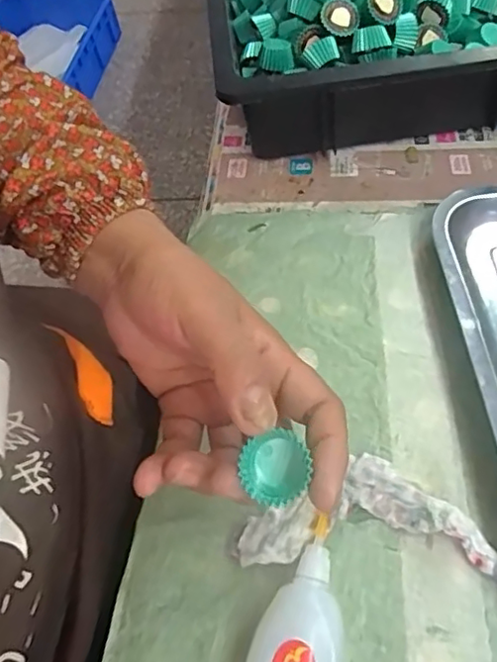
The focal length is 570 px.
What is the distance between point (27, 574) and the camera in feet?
0.96

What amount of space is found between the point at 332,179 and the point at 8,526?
0.33 meters

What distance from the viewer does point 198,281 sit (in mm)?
283

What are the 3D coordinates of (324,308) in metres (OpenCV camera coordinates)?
(0.054, -0.019, 0.397)

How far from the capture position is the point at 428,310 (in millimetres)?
383

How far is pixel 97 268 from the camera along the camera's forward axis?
1.050 feet

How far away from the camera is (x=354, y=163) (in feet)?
1.51

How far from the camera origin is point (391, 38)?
1.376 feet

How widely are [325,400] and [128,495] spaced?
0.17m

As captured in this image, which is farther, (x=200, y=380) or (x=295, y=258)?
(x=295, y=258)

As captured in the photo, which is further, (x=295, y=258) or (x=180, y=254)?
(x=295, y=258)

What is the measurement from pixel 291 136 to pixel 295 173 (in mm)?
33

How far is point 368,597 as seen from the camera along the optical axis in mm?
314

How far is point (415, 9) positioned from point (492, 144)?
133 mm

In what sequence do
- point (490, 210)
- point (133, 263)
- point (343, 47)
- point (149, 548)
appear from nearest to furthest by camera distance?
1. point (133, 263)
2. point (149, 548)
3. point (490, 210)
4. point (343, 47)

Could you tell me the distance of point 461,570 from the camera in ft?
1.02

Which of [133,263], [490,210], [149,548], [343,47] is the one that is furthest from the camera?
[343,47]

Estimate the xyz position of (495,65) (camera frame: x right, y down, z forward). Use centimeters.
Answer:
(18.4, -19.7, 37.9)

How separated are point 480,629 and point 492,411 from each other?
104mm

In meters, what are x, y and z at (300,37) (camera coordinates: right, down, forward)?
(0.044, -0.249, 0.442)

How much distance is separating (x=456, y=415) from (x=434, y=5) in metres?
0.33

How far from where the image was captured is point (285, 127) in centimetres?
43.3

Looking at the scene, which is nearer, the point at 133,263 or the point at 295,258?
the point at 133,263
